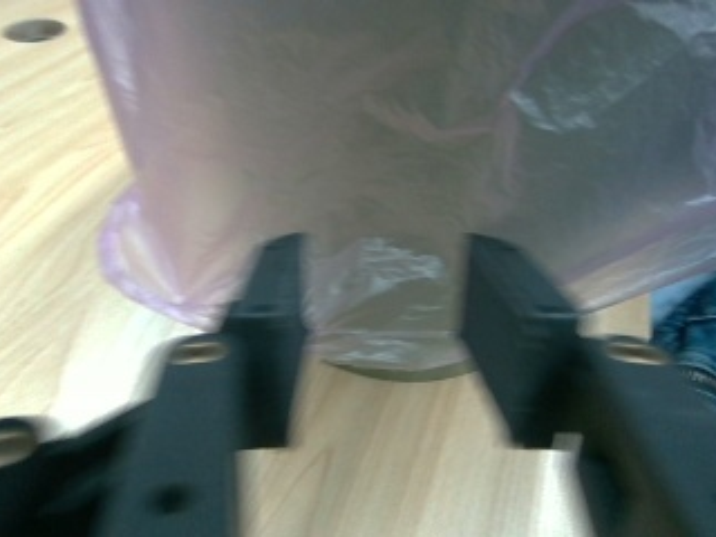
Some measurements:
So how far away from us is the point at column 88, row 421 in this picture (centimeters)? The point at column 88, row 421 sits about 19.2 centimeters away.
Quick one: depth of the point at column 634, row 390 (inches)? Roughly 2.5 inches from the viewpoint.
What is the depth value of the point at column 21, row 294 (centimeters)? Somewhere near 22.9 centimeters.
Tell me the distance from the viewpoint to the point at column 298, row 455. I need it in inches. About 7.5 inches from the camera.
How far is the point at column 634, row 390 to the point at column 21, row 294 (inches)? About 10.2 inches, straight-line.
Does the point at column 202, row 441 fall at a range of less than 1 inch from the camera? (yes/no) No
